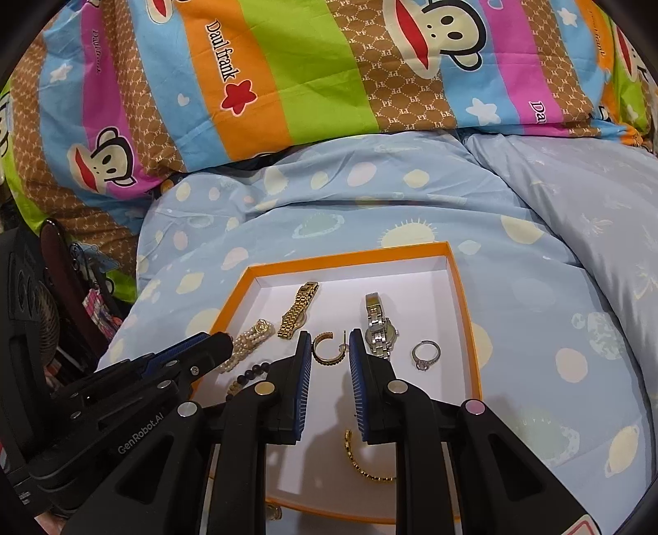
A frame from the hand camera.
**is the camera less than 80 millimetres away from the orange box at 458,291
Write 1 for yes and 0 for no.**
0

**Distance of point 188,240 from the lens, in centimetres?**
Approximately 49.8 centimetres

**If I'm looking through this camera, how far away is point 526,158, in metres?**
Approximately 0.262 metres

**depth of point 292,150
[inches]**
Approximately 17.2 inches

